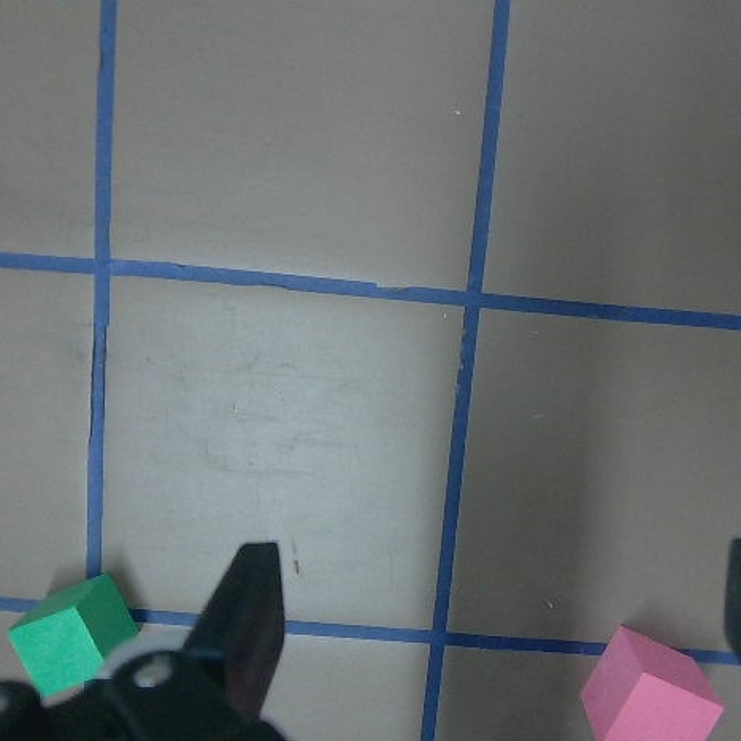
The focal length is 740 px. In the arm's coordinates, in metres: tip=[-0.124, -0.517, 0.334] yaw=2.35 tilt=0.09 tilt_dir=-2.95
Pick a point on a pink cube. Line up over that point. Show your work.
Pink cube: pixel (652, 706)
Spot straight below the gripper: (454, 370)
Gap right in the image ≈ 0.122 m
Gap up in the image ≈ -0.211 m
Image right, in the arm's axes = (cos(yaw), sin(yaw)) = (cos(2.35), sin(2.35)) = (-0.703, 0.711)
Image up, in the arm's axes = (-sin(yaw), cos(yaw)) = (-0.711, -0.703)
Move = gap right · image right + gap up · image up = 0.122 · (-0.703, 0.711) + (-0.211) · (-0.711, -0.703) = (0.064, 0.235) m
Goal = tip + move = (-0.124, -0.517) + (0.064, 0.235) = (-0.060, -0.282) m
Distance to move = √(0.064² + 0.235²) = 0.244 m
Lined up before moving (within 0.02 m)? 0.244 ≥ 0.02, so no
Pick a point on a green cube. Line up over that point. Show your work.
Green cube: pixel (64, 638)
Spot straight below the gripper: (454, 370)
Gap right in the image ≈ -0.243 m
Gap up in the image ≈ -0.156 m
Image right, in the arm's axes = (cos(yaw), sin(yaw)) = (cos(2.35), sin(2.35)) = (-0.703, 0.711)
Image up, in the arm's axes = (-sin(yaw), cos(yaw)) = (-0.711, -0.703)
Move = gap right · image right + gap up · image up = -0.243 · (-0.703, 0.711) + (-0.156) · (-0.711, -0.703) = (0.282, -0.063) m
Goal = tip + move = (-0.124, -0.517) + (0.282, -0.063) = (0.158, -0.580) m
Distance to move = √(0.282² + (-0.063)²) = 0.289 m
Lined up before moving (within 0.02 m)? 0.289 ≥ 0.02, so no
